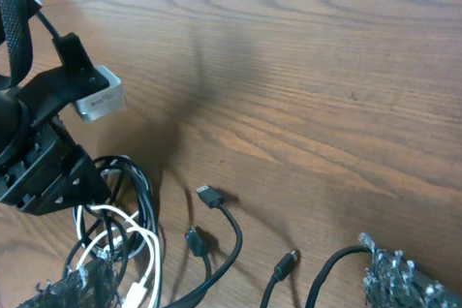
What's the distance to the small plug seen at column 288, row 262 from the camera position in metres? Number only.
0.244
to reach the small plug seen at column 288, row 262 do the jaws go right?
yes
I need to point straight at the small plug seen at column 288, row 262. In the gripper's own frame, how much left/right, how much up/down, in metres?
right by 0.042, down by 0.094
